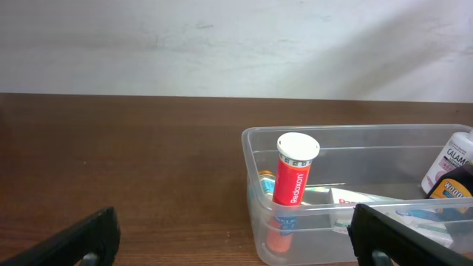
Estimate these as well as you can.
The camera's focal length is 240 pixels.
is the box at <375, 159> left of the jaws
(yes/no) No
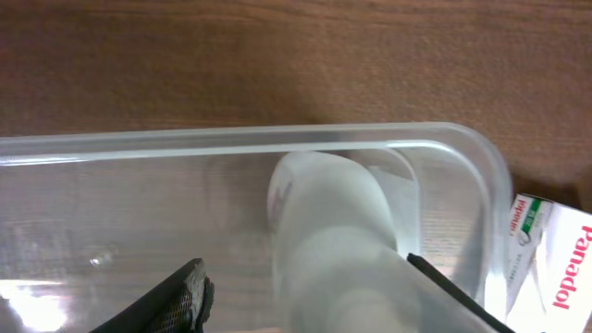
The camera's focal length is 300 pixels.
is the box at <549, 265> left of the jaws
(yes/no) No
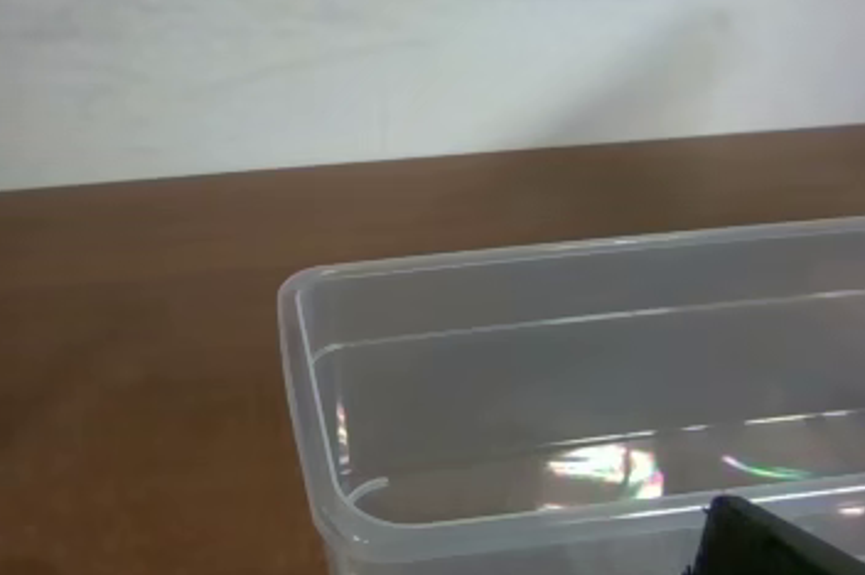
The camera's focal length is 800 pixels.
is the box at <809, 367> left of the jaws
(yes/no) No
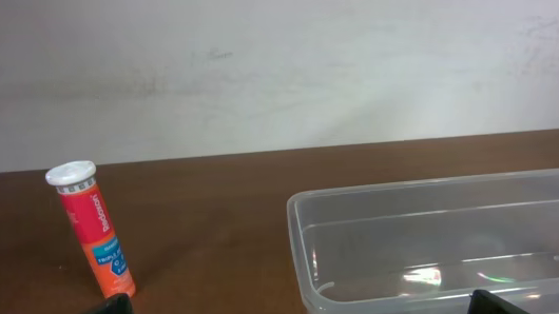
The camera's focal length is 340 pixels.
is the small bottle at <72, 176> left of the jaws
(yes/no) Yes
